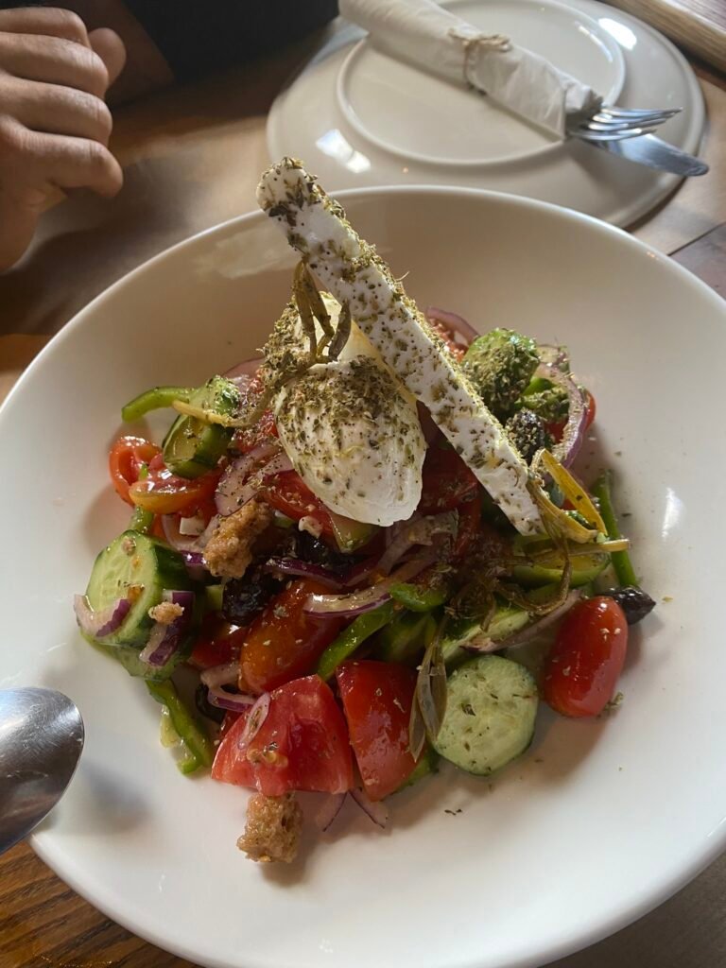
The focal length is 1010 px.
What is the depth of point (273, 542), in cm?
41.3
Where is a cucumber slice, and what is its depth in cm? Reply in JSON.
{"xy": [488, 715], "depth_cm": 37.0}
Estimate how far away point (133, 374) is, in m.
0.476
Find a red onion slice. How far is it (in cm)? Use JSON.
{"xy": [367, 594], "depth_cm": 39.0}
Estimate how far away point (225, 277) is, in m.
0.481
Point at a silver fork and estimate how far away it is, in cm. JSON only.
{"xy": [619, 123], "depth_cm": 51.9}
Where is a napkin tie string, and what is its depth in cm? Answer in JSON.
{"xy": [476, 44], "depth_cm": 55.6}
